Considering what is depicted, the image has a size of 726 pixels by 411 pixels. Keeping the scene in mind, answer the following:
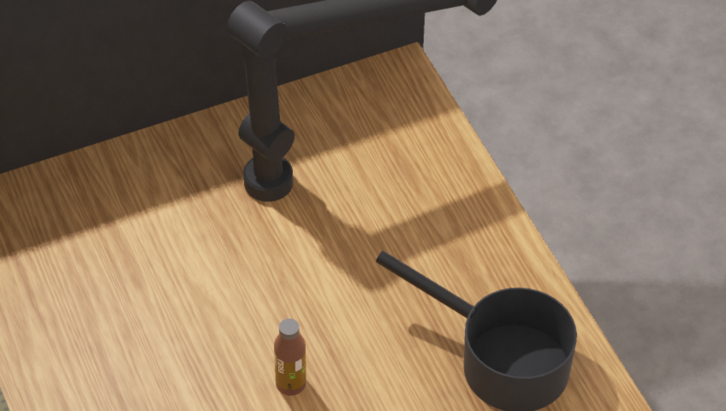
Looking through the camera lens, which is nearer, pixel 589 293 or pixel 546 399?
pixel 546 399

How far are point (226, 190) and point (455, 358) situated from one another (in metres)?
0.500

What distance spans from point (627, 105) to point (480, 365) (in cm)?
154.8

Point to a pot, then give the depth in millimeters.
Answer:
[508,342], 3186 millimeters

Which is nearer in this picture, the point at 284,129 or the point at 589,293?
the point at 284,129

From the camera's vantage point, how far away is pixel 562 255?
420.9 centimetres

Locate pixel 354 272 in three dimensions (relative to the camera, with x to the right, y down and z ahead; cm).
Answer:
(-1.3, 10.8, 327.4)

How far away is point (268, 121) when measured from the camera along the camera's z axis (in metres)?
3.230

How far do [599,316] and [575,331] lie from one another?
103.7cm

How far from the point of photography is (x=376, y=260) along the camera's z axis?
314.3 cm

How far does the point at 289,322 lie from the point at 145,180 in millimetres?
493

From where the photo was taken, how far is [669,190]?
4323mm

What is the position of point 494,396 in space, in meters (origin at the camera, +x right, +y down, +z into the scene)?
(0.199, 0.289, 3.089)

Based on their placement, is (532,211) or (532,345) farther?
(532,211)

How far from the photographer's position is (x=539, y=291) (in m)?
3.135

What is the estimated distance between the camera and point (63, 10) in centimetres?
318.4

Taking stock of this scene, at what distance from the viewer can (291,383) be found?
121.92 inches

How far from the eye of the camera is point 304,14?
10.163 ft
